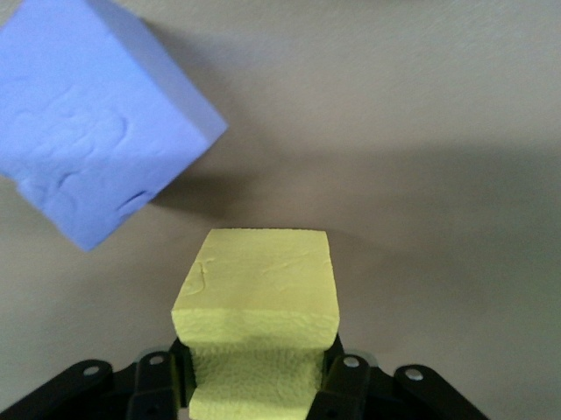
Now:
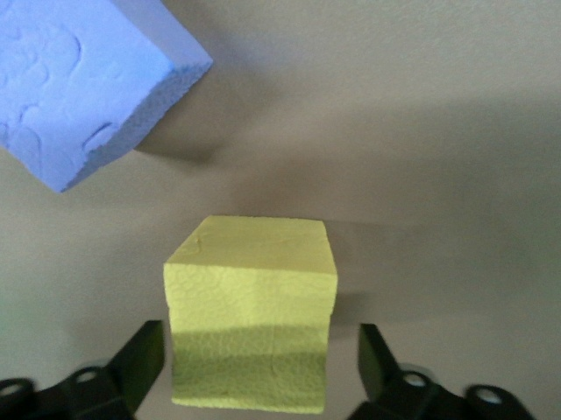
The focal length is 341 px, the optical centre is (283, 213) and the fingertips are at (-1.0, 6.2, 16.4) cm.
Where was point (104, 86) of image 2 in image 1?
[144, 159]
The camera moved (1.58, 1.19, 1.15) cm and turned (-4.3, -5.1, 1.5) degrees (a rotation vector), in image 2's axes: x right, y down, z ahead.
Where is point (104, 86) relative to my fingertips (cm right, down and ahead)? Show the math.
Same point in image 1: (144, 159)
Lens distortion: small
Without the rotation = (144, 159) rotated by (4.3, 5.1, -1.5) degrees = (175, 138)
Shift in x = 175 - 104 = 71 px
Pixels from centre = 175 - 283 = -108 px
Depth = (focal length * move right - pixels from centre * move ahead) / shift = (341 * 1.58 - (-108) * 1.15) / 71 = (538.78 - (-124.2)) / 71 = 662.98 / 71 = 9.3 cm
Right of the camera = (x - centre x) * depth / focal length = (104 - 283) * 9.3 / 341 = -4.9 cm
Down from the camera = (y - centre y) * depth / focal length = (86 - 213) * 9.3 / 341 = -3.5 cm
Offset = (right, down, depth) - fingertips = (-4.9, -3.5, 9.3) - (-1.0, 6.2, 16.4) = (-3.9, -9.7, -7.1) cm
Would the fingertips close on that exact spot? no
